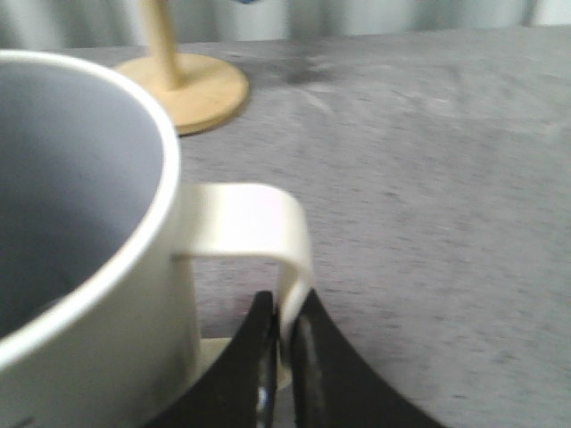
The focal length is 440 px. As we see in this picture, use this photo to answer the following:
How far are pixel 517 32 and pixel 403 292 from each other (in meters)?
0.400

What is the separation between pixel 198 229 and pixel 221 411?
0.118 feet

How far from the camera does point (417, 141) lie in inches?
13.02

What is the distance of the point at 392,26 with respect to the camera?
1.666 ft

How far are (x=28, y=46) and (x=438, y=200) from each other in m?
0.457

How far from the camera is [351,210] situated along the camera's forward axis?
0.273 m

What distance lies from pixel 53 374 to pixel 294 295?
0.048 m

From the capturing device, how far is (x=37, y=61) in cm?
10.1

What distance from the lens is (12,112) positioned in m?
0.109

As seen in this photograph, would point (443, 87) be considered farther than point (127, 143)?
Yes

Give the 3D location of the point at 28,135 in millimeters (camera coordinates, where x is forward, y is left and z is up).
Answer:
(113, 65, 18)

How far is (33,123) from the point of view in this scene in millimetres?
111

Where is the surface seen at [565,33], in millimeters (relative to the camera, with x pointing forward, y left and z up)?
(481, -308, 186)

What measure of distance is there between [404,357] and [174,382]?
0.125 metres

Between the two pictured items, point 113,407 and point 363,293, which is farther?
point 363,293

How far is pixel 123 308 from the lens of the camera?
72 mm

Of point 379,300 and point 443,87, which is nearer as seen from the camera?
point 379,300

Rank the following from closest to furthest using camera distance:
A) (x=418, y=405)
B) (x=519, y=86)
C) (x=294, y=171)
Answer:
(x=418, y=405) → (x=294, y=171) → (x=519, y=86)

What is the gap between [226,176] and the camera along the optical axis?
0.996ft

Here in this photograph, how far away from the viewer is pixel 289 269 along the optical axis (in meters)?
0.095

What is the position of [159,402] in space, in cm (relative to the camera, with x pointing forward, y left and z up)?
(10.4, 2.9, -4.6)

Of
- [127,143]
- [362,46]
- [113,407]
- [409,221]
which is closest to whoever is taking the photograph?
[113,407]

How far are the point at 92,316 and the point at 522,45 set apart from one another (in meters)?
0.515
